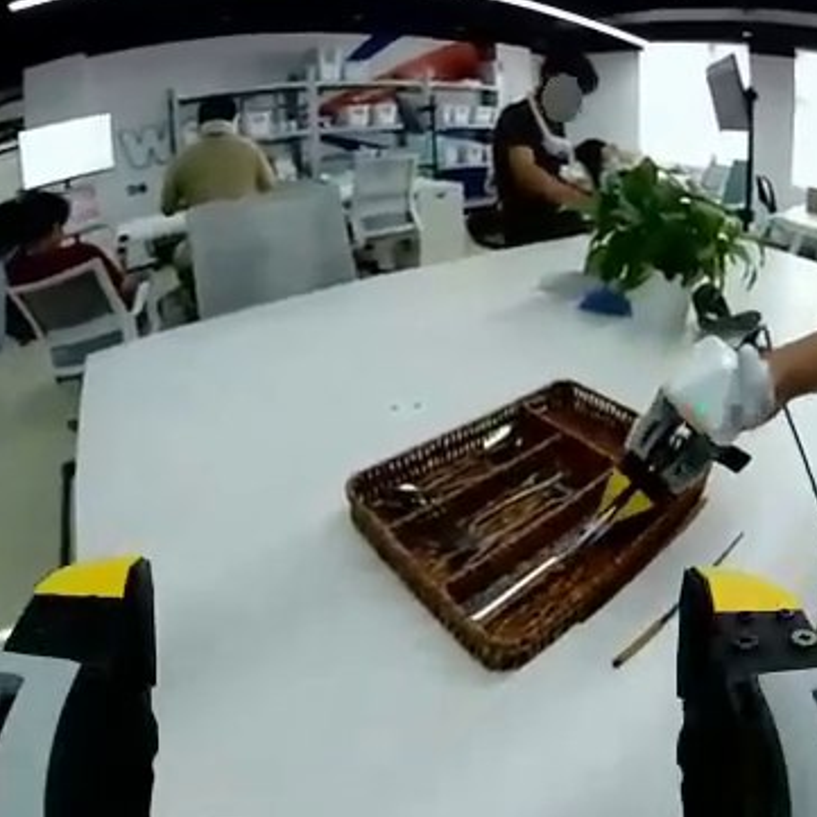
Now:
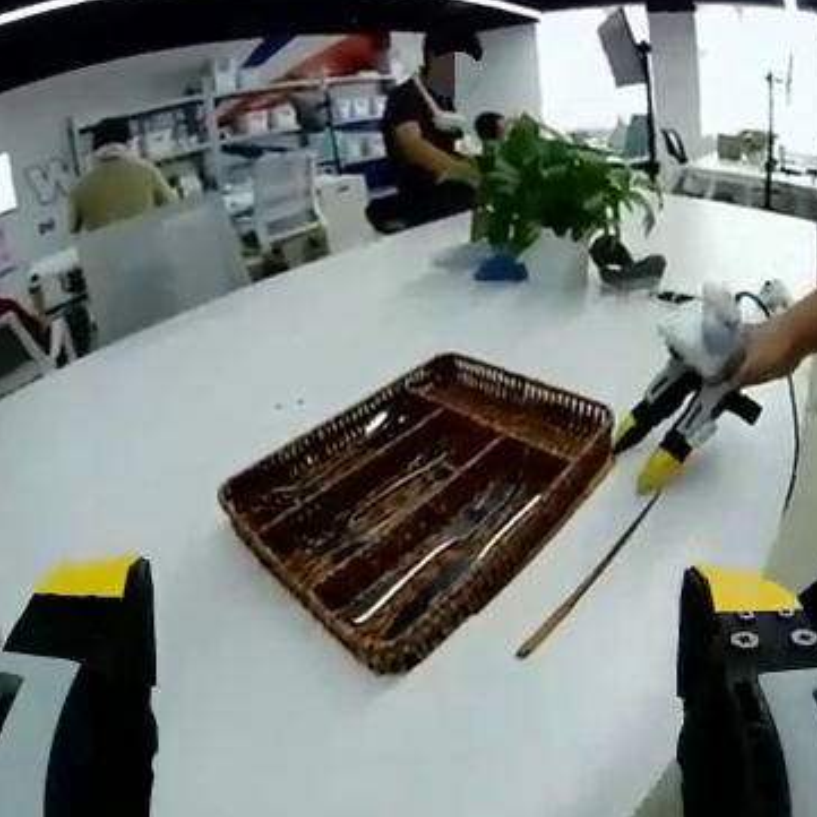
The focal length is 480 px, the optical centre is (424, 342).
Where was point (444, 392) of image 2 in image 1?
[559, 416]
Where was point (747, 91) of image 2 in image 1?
out of view
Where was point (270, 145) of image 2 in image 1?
[368, 141]
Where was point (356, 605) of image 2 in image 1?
[472, 604]
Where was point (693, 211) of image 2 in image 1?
[779, 264]
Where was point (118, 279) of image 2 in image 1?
[224, 255]
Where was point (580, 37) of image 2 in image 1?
[683, 71]
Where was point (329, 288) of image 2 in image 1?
[438, 297]
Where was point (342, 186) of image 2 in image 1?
[440, 192]
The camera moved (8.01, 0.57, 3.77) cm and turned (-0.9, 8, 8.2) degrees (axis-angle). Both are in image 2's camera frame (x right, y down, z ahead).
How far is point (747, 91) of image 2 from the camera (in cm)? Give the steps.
Match in image 1: out of view, so can't triangulate
Estimated depth: about 375.9 cm
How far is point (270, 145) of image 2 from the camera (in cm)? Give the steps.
Match in image 1: (368, 141)
Lens distortion: too large to triangulate
Estimated depth: about 516.9 cm
